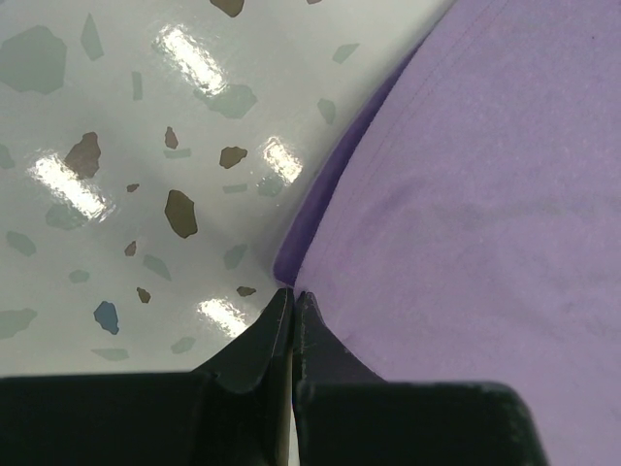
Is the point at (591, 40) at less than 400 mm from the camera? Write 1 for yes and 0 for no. 1
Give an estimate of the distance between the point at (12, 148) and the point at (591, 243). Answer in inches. 12.0 in
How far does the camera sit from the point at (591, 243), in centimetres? 23.6 cm
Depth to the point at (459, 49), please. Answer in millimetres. 182 mm
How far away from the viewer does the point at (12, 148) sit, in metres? 0.140 m
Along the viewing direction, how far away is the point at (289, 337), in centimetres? 10.0 cm
